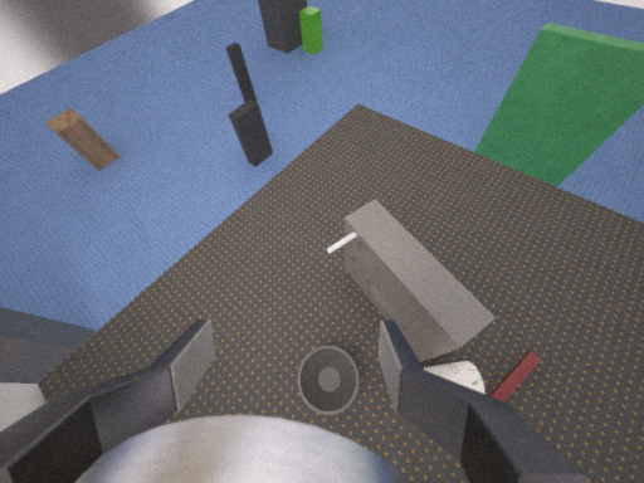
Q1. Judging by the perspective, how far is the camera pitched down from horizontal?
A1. 60 deg

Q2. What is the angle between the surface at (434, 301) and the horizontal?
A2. 0 deg

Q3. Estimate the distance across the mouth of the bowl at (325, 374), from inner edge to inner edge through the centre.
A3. 8.7 centimetres

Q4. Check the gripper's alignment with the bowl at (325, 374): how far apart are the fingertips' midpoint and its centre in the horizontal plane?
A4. 0.7 centimetres

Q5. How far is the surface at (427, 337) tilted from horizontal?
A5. 90 deg

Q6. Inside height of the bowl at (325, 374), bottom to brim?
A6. 4.0 centimetres

